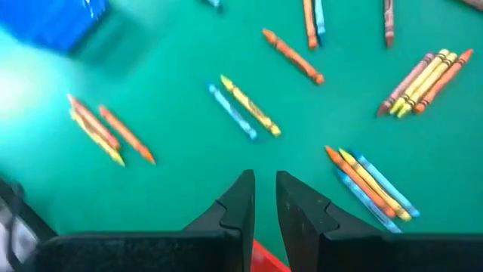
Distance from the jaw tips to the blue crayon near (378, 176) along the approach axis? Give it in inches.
4.9 inches
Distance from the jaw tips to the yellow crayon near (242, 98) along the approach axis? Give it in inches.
7.0 inches
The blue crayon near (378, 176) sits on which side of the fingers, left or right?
right
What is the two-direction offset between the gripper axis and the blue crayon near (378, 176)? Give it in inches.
right 5.0 inches; down 2.6 inches
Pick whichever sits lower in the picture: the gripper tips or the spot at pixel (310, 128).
the gripper tips
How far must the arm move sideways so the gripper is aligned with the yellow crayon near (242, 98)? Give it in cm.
left 1.2 centimetres
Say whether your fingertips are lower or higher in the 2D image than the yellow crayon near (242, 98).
lower
